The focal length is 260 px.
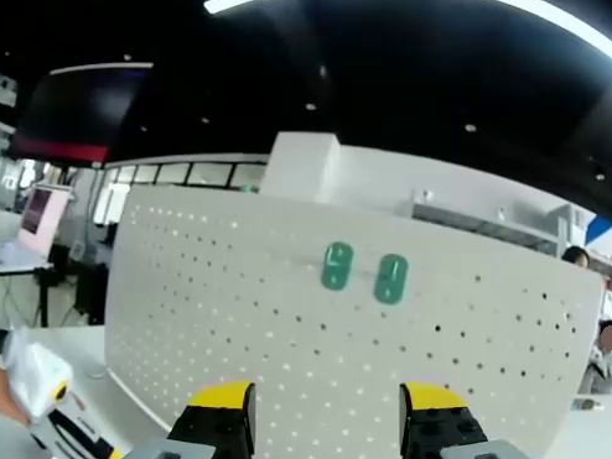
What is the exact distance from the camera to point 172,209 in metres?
0.343

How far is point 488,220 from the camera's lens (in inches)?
73.45

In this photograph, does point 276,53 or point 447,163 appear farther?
point 447,163

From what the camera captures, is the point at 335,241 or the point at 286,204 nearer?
the point at 335,241

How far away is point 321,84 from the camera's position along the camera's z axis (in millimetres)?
2182

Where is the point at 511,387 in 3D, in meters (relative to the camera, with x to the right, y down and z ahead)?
(0.190, 0.142, 0.153)

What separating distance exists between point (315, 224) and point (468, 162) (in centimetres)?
284.3

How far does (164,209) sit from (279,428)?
332 mm

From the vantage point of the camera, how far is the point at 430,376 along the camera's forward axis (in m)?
0.187

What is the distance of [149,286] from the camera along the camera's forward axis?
0.335 m

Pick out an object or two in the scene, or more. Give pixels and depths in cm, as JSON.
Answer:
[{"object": "pegboard", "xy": [236, 353], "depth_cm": 26.0}, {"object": "board", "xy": [520, 340], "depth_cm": 16.2}]

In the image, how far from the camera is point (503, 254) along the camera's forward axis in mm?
187

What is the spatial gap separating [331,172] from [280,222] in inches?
105.70

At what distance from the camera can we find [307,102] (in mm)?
2457

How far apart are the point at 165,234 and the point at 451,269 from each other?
1.174 ft

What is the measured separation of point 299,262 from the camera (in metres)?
0.255

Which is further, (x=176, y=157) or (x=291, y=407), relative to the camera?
(x=176, y=157)

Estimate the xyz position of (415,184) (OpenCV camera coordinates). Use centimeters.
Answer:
(114.7, -49.8, 259.1)
